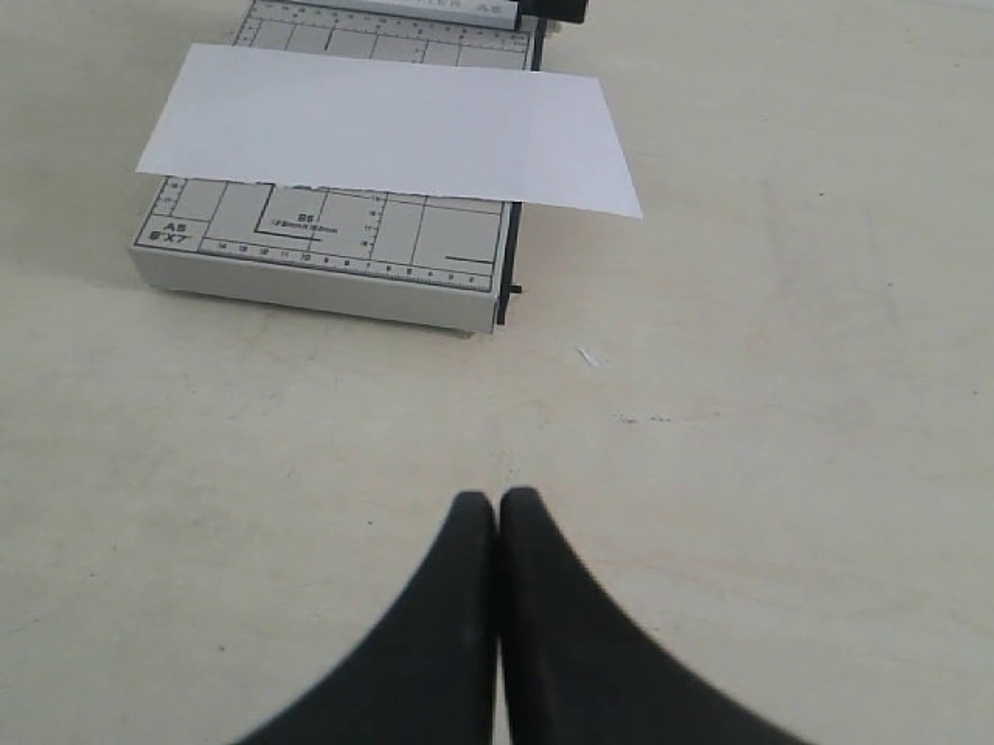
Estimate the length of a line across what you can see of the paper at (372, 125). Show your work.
Physical span ≈ 25.0 cm
Edge pixels: (165, 108), (620, 147)
Span in the image = √((620 - 165)² + (147 - 108)²) = 457 px
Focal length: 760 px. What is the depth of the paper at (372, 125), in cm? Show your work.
Distance from the camera = focal length × physical span / span in the image = 760 × 25.0 / 457 = 41.6 cm
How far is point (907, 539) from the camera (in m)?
0.346
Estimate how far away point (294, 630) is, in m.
0.311
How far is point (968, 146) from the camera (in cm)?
49.4
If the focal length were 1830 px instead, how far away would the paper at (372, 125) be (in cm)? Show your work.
Distance from the camera = focal length × physical span / span in the image = 1830 × 25.0 / 457 = 100.1 cm
